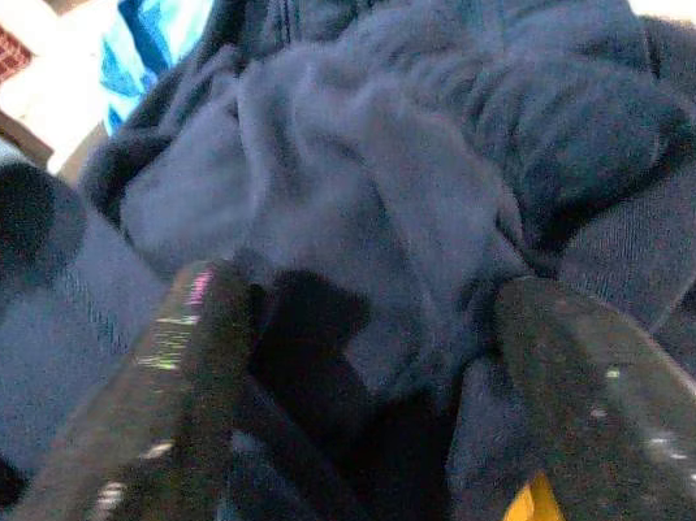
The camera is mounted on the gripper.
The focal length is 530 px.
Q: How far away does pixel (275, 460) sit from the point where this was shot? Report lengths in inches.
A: 3.7in
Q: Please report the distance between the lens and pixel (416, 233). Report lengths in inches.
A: 4.1in
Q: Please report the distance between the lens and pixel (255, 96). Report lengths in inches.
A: 5.5in
